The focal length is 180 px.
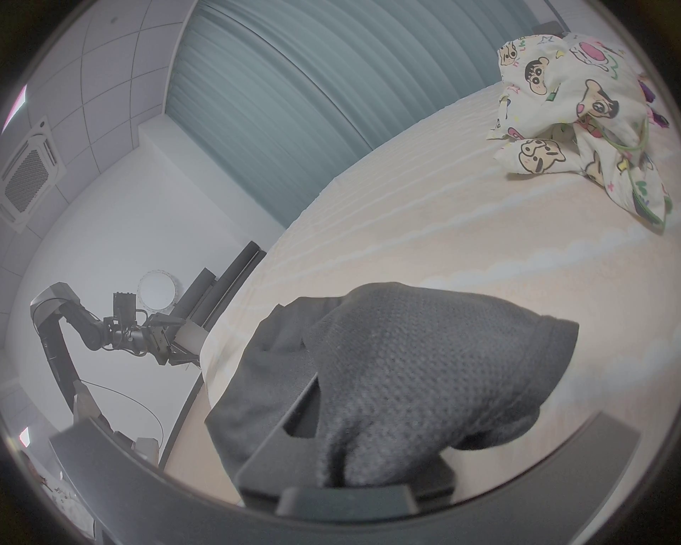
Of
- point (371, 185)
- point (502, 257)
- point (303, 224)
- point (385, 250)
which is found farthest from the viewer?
point (303, 224)

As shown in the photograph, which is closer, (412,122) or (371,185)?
(371,185)

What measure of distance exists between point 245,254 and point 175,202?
112.6 cm

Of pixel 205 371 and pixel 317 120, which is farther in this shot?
pixel 317 120

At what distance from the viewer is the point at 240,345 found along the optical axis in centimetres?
33.5

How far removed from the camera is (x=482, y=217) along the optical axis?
0.442 feet

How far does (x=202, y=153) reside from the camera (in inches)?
71.36

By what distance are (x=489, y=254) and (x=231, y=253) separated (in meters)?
2.453

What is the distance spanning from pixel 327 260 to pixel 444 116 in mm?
782

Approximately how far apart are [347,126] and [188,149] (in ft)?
7.066

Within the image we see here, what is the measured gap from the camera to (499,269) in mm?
99

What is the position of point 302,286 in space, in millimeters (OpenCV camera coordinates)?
(-65, 22, 311)

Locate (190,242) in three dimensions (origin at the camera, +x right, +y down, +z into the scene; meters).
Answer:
(-1.775, -0.365, 1.801)

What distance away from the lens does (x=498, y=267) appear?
3.93 inches

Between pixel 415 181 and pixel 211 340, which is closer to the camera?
pixel 415 181

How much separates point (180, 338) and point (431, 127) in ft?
9.105

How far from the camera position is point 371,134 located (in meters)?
1.207

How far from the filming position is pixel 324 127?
4.213 ft

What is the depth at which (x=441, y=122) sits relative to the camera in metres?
0.481

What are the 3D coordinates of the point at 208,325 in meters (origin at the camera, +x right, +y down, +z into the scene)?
(-1.422, 0.565, 1.681)

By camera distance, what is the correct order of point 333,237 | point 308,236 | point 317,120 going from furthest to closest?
point 317,120, point 308,236, point 333,237

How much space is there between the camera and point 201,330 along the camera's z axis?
1.724 m

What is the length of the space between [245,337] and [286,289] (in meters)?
0.133
